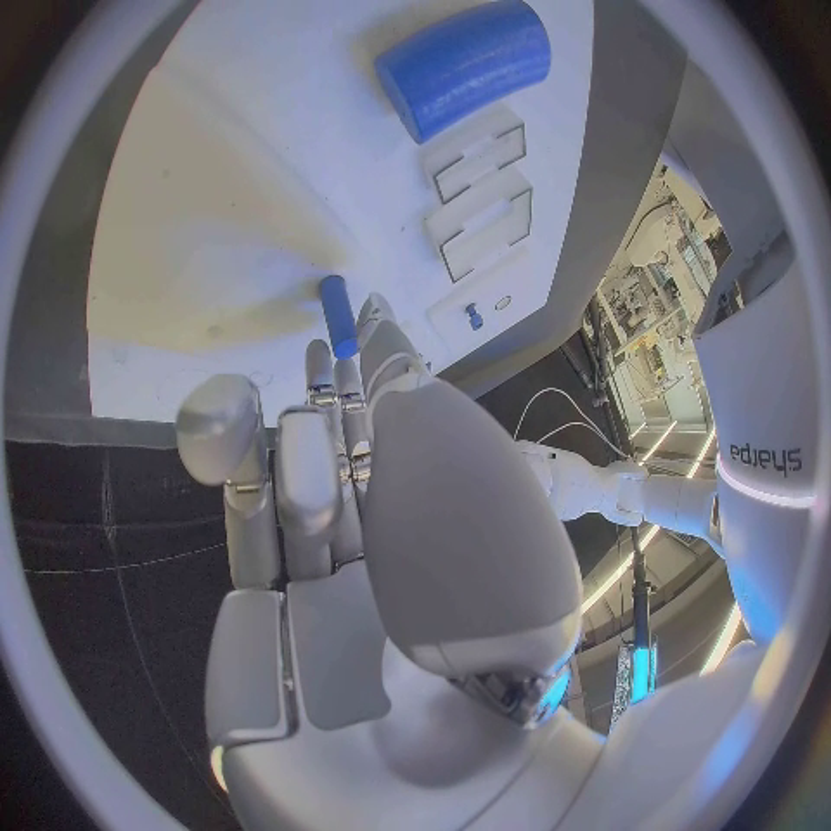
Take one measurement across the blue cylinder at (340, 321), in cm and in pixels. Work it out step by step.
Real size ≈ 4.6 cm
Opposite edges: (330, 276), (348, 357)
Size in pixels = √((348 - 330)² + (357 - 276)²) = 83 px
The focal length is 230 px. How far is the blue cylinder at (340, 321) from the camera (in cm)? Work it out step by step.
Depth = focal length · real size / size in pixels = 230 · 4.6 / 83 = 12.7 cm
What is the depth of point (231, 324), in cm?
12.6
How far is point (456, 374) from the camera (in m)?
0.419
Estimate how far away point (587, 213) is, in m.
0.162
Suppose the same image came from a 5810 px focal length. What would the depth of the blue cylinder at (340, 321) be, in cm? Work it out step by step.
Depth = focal length · real size / size in pixels = 5810 · 4.6 / 83 = 322.0 cm
